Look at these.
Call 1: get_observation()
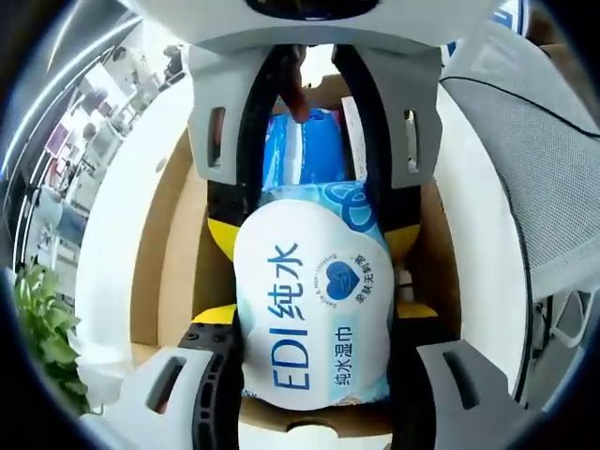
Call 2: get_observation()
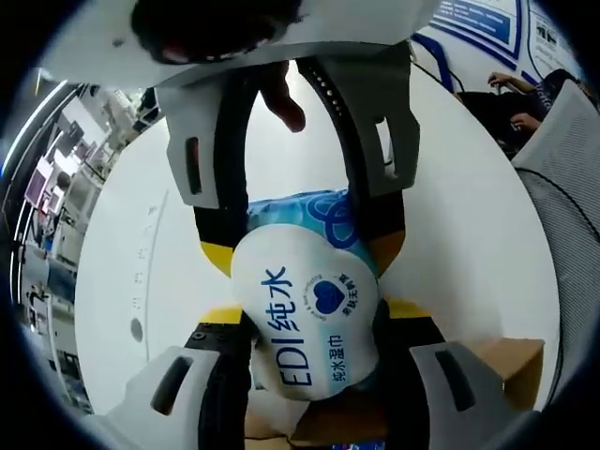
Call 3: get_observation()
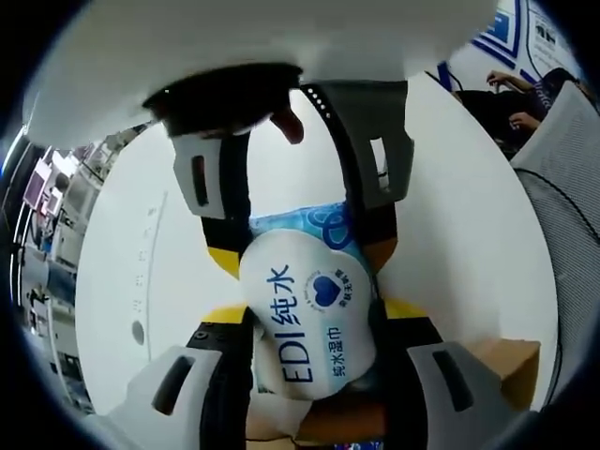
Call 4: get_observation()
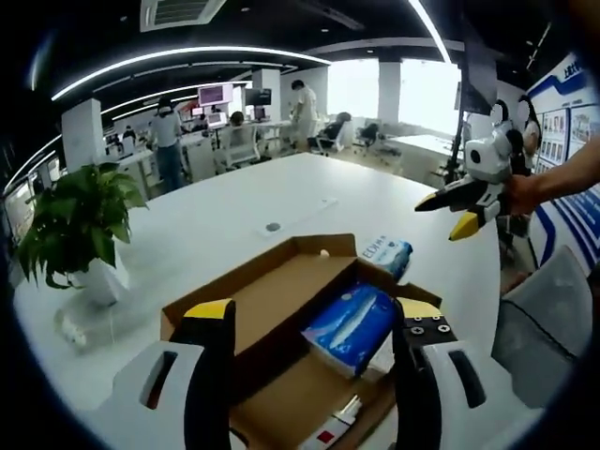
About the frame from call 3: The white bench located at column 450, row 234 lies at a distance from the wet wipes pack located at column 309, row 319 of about 17 centimetres.
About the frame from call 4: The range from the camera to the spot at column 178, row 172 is 222 centimetres.
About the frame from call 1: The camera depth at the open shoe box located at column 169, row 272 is 20 centimetres.
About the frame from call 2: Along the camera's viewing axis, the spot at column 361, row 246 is 9 centimetres out.
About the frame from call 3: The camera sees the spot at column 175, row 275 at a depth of 21 centimetres.
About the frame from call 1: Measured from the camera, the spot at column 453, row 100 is 24 centimetres away.
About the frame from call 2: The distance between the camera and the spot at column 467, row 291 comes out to 13 centimetres.
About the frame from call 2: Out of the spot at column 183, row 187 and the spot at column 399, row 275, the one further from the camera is the spot at column 399, row 275.
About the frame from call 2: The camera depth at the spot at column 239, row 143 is 8 centimetres.
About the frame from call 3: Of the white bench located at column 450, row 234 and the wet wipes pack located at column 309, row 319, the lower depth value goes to the wet wipes pack.
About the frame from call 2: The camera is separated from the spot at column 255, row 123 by 31 centimetres.
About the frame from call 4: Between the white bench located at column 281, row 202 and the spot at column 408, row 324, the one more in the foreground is the spot at column 408, row 324.
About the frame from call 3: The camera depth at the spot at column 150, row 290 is 21 centimetres.
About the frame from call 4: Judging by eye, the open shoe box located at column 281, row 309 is 23 centimetres from the camera.
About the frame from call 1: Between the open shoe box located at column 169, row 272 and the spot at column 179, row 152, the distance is 18 centimetres.
